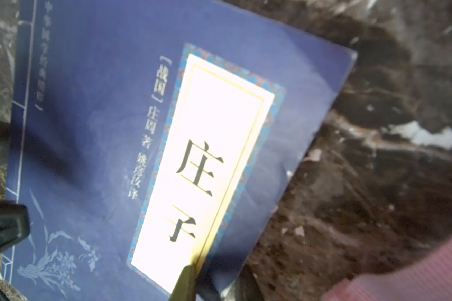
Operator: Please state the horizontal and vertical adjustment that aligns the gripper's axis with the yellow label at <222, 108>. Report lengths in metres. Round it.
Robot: 0.00 m right, 0.06 m up.
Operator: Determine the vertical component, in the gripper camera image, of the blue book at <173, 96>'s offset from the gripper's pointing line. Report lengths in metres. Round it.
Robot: 0.06 m up.
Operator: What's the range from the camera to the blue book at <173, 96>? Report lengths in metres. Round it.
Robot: 0.08 m.
